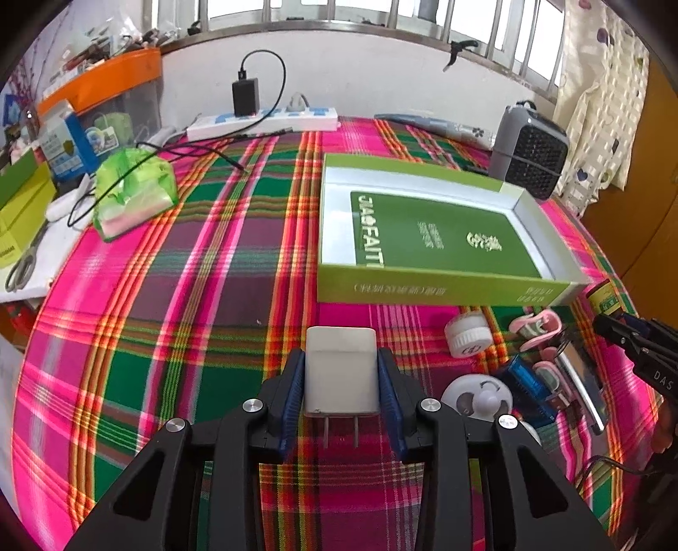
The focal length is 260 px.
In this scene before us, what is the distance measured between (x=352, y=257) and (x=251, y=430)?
5.63 inches

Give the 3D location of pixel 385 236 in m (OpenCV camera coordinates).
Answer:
(0.038, -0.042, 0.207)

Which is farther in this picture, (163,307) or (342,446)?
(163,307)

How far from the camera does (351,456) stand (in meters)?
0.11

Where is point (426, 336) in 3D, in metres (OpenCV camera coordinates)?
(0.055, 0.030, 0.156)

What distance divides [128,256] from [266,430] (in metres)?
0.21

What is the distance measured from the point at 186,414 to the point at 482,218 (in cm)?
30.6

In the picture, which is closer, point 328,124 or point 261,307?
point 261,307

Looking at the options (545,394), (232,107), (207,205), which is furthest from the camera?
(232,107)

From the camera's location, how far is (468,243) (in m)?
0.21

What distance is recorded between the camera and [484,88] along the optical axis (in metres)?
0.46

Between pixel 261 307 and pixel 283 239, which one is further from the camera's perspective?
pixel 283 239

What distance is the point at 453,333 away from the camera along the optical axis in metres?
0.14

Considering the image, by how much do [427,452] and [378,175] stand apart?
0.791 ft

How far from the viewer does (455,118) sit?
53.5 centimetres

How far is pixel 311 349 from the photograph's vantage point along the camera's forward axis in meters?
0.11

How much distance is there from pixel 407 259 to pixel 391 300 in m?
0.05

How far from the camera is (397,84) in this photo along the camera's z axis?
18.36 inches

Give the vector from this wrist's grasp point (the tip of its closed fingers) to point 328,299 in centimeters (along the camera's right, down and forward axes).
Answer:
(-0.6, -2.8, 3.1)

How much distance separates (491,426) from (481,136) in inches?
20.05

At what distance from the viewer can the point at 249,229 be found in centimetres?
20.3

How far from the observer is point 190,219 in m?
0.21

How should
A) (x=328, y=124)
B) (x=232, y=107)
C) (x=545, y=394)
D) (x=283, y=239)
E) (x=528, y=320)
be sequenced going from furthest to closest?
(x=232, y=107), (x=328, y=124), (x=283, y=239), (x=528, y=320), (x=545, y=394)

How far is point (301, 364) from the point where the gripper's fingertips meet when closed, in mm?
30

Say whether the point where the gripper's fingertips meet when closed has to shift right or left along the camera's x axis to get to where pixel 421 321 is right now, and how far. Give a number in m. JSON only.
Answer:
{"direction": "right", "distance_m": 0.054}

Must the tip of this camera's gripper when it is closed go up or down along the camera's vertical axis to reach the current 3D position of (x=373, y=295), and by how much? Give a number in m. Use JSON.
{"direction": "up", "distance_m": 0.030}

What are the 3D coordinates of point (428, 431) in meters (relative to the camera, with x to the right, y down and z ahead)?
(0.028, 0.044, 0.068)
